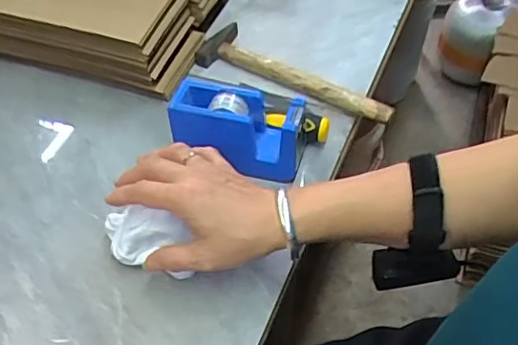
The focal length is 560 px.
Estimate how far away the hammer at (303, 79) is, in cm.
64.6
